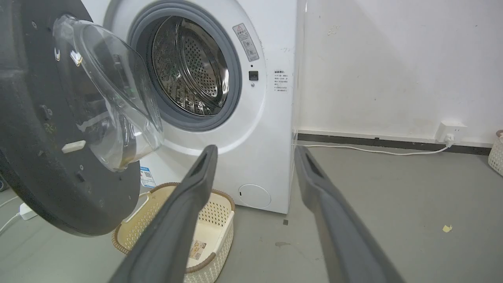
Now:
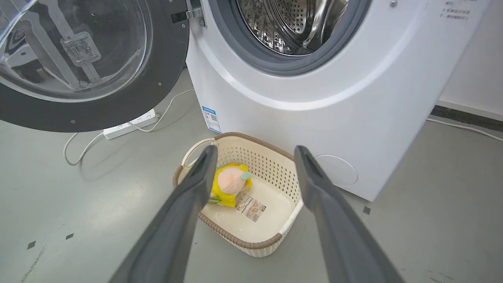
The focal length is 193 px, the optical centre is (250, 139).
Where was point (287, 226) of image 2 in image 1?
[219, 244]
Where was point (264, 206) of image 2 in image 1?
[204, 244]
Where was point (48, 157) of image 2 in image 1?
out of view
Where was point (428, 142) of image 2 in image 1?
[321, 162]
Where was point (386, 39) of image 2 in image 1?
[255, 103]
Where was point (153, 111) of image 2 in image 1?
hidden
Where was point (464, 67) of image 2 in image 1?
[328, 108]
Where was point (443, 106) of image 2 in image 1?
[324, 135]
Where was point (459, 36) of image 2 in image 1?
[287, 99]
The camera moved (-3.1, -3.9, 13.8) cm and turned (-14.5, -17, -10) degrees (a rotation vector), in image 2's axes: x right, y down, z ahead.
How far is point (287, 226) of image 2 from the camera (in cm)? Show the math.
Same point in image 1: (219, 244)
Lens distortion: small
Without the rotation = (219, 244) rotated by (14.5, 17, 10) degrees = (265, 185)
Disparity in y = 185 - 226 = -41 px
Pixels from centre = 185 - 139 = 46 px
Depth = (focal length * move down - pixels from centre * move ahead) / disparity = (193 * (-3.9) - 46 * 13.8) / (-41) = (-752.7 - 634.8) / (-41) = -1387.5 / (-41) = 33.8 cm
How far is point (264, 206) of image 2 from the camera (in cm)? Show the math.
Same point in image 1: (204, 244)
Lens distortion: small
Without the rotation = (204, 244) rotated by (14.5, 17, 10) degrees = (252, 181)
Disparity in y = 181 - 206 = -25 px
Pixels from centre = 181 - 139 = 42 px
Depth = (focal length * move down - pixels from centre * move ahead) / disparity = (193 * (-3.9) - 42 * 13.8) / (-25) = (-752.7 - 579.6) / (-25) = -1332.3 / (-25) = 53.3 cm
